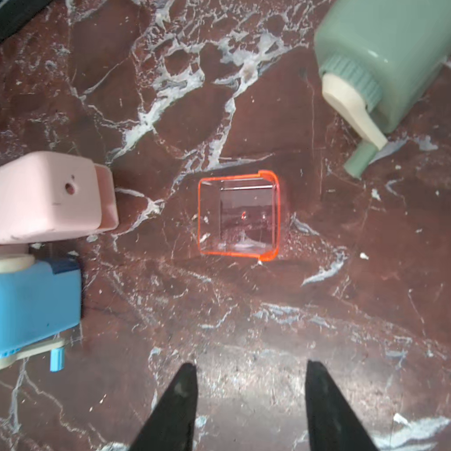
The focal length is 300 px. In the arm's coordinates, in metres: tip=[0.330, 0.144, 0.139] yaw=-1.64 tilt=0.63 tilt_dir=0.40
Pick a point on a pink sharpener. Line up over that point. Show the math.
Pink sharpener: pixel (46, 196)
Going straight down, the gripper lands at: (304, 298)
Gap right in the picture ~ -0.162 m
Gap up in the picture ~ 0.065 m
Picture right, in the arm's axes = (cos(yaw), sin(yaw)) = (cos(-1.64), sin(-1.64)) = (-0.069, -0.998)
Picture up, in the arm's axes = (-sin(yaw), cos(yaw)) = (0.998, -0.069)
Move = gap right * picture right + gap up * picture up = -0.162 * (-0.069, -0.998) + 0.065 * (0.998, -0.069) = (0.076, 0.157) m
New position = tip + move = (0.330, 0.144) + (0.076, 0.157) = (0.406, 0.301) m
Length of the move = sqrt(0.076**2 + 0.157**2) = 0.174 m
Already lined up (within 0.02 m)? 0.174 >= 0.02, so no
